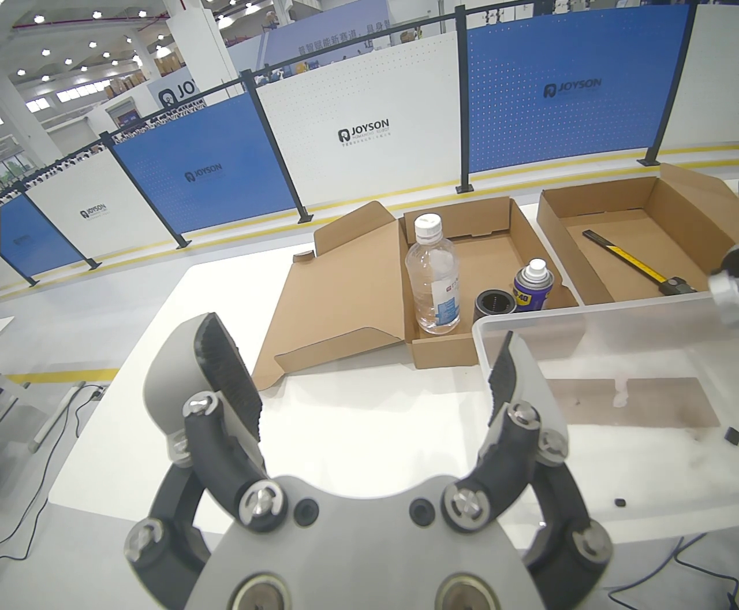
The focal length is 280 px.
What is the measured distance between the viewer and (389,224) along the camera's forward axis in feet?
1.836

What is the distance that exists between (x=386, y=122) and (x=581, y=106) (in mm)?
1420

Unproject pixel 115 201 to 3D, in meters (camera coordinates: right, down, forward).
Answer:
(-2.652, -1.223, 2.779)

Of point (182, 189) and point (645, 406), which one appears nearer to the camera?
point (645, 406)

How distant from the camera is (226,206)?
8.919 ft

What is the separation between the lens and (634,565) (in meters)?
0.213

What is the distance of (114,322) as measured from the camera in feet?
7.652

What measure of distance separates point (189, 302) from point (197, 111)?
7.653 ft

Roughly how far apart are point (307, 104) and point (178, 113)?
111.5cm

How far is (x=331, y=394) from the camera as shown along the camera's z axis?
1.333 feet

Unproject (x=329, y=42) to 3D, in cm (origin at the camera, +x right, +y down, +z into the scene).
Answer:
(-25.5, -202.3, 192.5)

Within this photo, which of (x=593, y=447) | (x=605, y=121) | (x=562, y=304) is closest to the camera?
(x=593, y=447)

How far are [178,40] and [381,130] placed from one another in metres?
1.685

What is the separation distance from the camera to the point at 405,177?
2397 millimetres

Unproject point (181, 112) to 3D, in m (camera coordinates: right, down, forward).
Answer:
(-1.504, -1.681, 2.149)

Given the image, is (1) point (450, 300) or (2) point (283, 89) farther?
(2) point (283, 89)

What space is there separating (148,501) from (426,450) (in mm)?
392

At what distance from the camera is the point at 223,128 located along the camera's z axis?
2.178m

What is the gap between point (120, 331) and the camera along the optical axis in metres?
2.211

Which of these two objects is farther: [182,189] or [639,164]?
[182,189]

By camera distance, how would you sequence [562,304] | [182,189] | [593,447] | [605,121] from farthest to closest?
1. [182,189]
2. [605,121]
3. [562,304]
4. [593,447]

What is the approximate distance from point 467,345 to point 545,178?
2.466 metres

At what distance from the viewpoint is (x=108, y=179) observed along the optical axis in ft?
8.497
